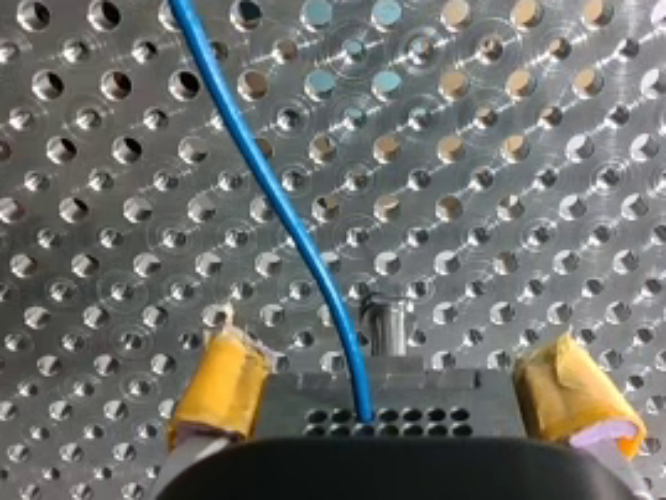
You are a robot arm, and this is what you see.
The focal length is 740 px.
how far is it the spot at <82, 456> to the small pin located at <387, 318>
133 millimetres
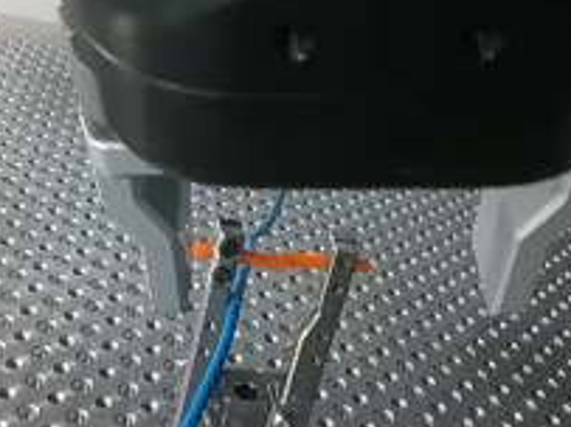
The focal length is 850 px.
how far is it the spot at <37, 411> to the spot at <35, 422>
8 millimetres
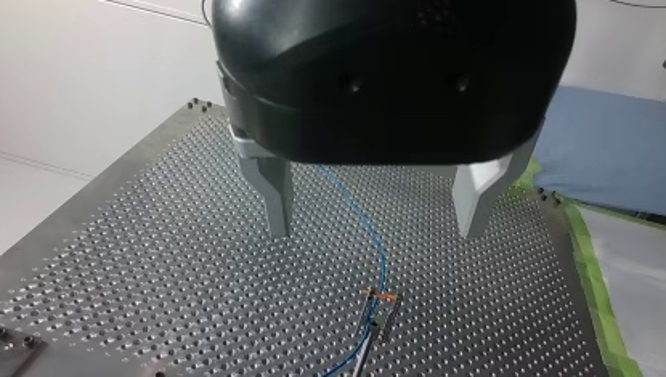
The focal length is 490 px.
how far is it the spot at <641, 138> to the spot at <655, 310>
641 millimetres
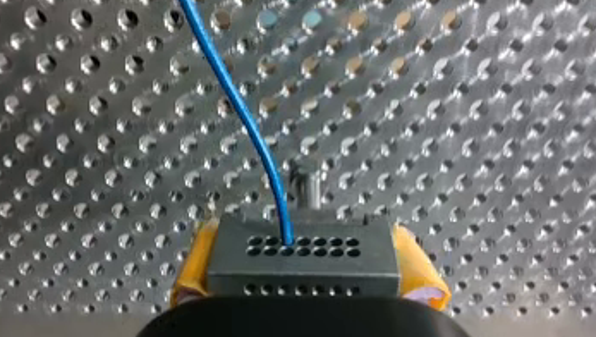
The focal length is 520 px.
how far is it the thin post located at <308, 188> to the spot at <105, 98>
106 millimetres
